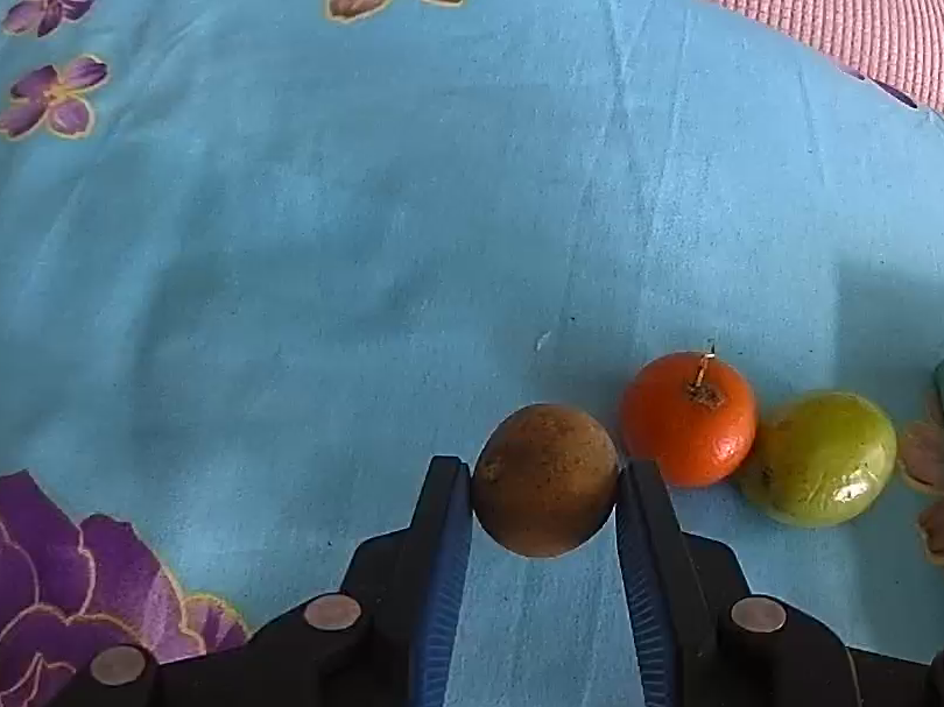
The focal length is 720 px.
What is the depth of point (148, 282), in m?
0.178
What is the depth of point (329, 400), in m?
0.176
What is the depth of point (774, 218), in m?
0.250
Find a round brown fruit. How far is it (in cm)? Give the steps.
Location: (546, 475)
Endpoints: (536, 556), (553, 405)
Span in the image = √((553 − 536)² + (556 − 405)²) = 152 px
Real span ≈ 2.5 cm
Distance from the camera = focal length × real span / span in the image = 720 × 2.5 / 152 = 11.8 cm
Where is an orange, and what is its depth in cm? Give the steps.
Location: (688, 407)
Endpoints: (634, 377), (746, 455)
Span in the image = √((746 − 634)² + (455 − 377)²) = 136 px
Real span ≈ 3.5 cm
Distance from the camera = focal length × real span / span in the image = 720 × 3.5 / 136 = 18.5 cm
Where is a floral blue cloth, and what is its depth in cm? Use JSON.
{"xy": [86, 281], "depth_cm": 17.2}
